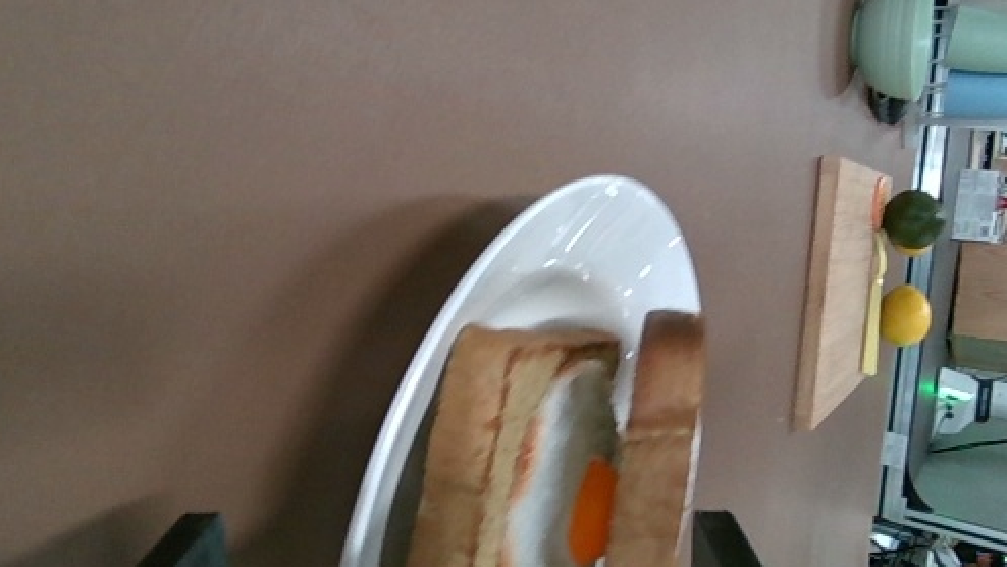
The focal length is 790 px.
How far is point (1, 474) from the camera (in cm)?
13.3
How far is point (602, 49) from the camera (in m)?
0.305
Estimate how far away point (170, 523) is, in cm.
16.2
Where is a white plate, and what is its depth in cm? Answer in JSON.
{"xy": [596, 255], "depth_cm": 27.4}
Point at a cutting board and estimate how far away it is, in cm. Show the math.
Position in the image: (836, 302)
Edge pixels: (826, 416), (854, 164)
Size in pixels = sqrt((854 - 826)^2 + (416 - 164)^2) = 254 px
Real size ≈ 23.3 cm
Depth = focal length * real size / size in pixels = 790 * 23.3 / 254 = 72.5 cm
